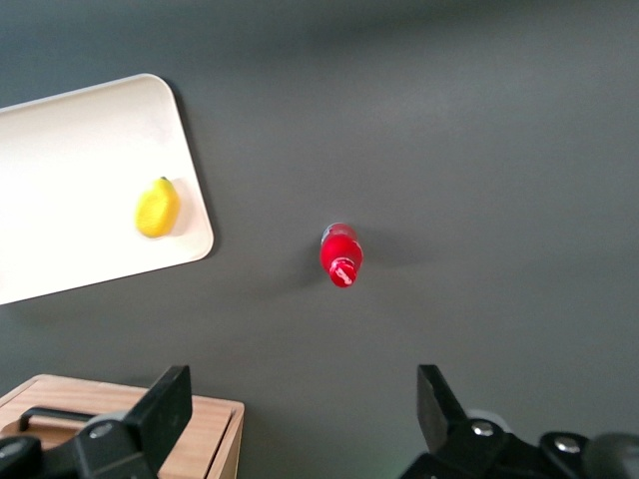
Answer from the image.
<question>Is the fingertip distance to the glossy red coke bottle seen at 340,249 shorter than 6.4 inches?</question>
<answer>Nope</answer>
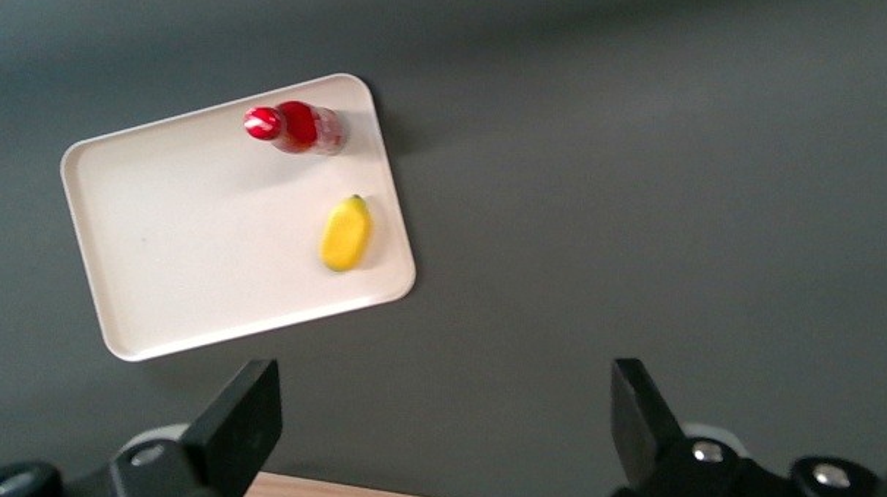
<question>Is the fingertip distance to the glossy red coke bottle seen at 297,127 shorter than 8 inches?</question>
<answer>Nope</answer>
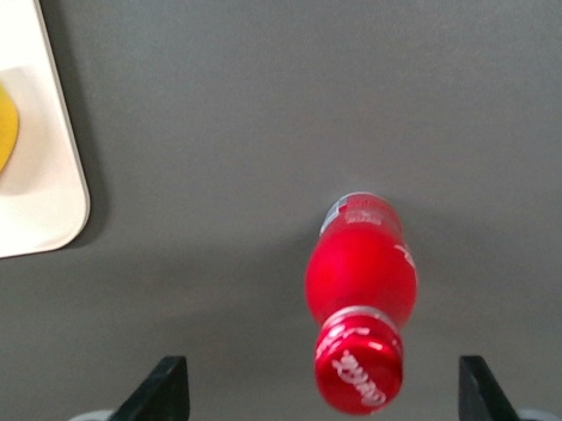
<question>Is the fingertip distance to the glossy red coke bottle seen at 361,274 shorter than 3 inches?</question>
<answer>Yep</answer>
